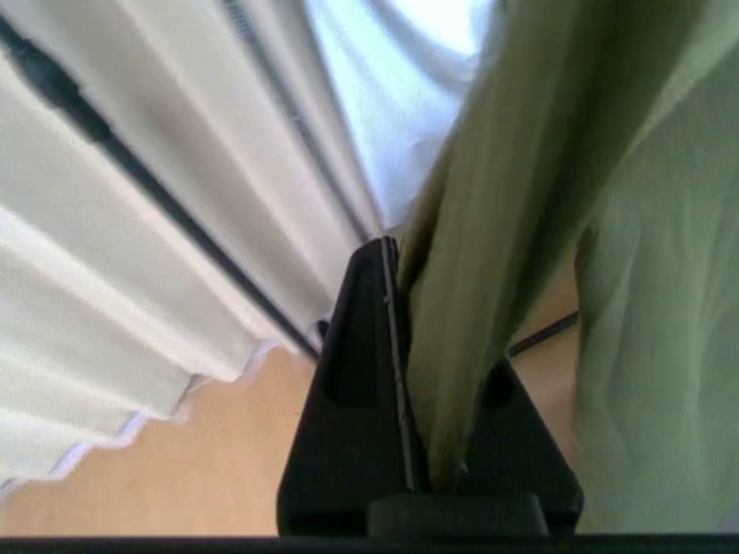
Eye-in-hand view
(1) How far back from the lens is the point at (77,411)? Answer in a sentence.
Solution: That's 105.3 centimeters.
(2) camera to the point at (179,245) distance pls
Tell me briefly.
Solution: About 89.6 centimeters.
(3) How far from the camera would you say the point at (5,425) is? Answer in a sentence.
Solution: That's 99.8 centimeters.
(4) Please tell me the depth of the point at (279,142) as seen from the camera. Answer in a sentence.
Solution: It's 74.0 centimeters away.
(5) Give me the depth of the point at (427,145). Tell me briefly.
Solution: Approximately 80.0 centimeters.
